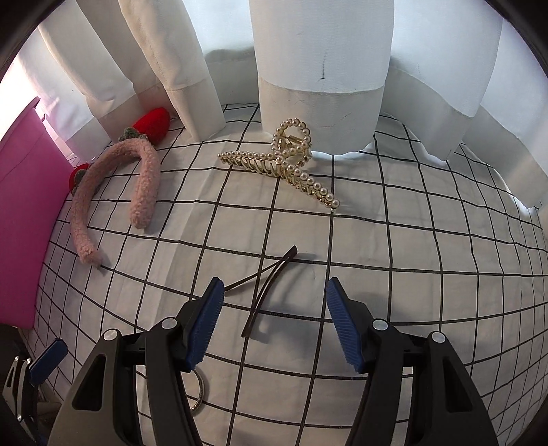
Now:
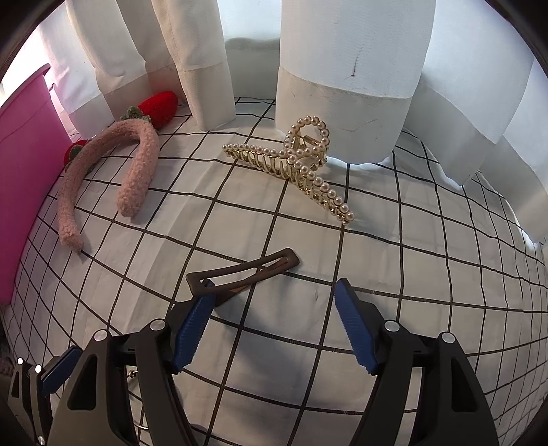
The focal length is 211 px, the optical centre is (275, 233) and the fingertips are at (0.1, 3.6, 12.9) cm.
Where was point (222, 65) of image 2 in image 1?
[206, 81]
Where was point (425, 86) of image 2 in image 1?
[399, 71]
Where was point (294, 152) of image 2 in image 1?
[280, 153]
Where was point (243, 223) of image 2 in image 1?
[244, 221]
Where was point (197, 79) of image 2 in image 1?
[185, 96]
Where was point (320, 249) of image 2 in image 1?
[313, 235]
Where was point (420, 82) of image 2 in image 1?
[392, 69]
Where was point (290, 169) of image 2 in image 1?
[279, 168]
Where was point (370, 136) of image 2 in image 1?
[347, 128]
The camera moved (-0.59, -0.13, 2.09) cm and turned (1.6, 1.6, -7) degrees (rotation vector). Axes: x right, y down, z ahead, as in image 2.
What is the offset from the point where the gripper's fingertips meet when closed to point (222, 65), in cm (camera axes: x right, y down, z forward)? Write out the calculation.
In image 1: (206, 81)
Lens distortion: too large to triangulate
Depth by eye ≈ 14.1 cm
Right of the camera ≈ -4.8 cm
Down from the camera ≈ -15.2 cm
From the fingertips = (right, down, depth) − fingertips = (-4.8, -15.2, 14.1) − (0.1, 3.6, 12.9) = (-4.9, -18.8, 1.2) cm
Between the fingers? no
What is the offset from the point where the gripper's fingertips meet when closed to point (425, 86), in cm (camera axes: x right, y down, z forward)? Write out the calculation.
In image 1: (399, 71)
Lens distortion: too large to triangulate
Depth by eye ≈ 14.0 cm
Right of the camera ≈ 16.1 cm
Down from the camera ≈ -15.7 cm
From the fingertips = (right, down, depth) − fingertips = (16.1, -15.7, 14.0) − (0.1, 3.6, 12.9) = (16.0, -19.3, 1.1) cm
Between the fingers? no
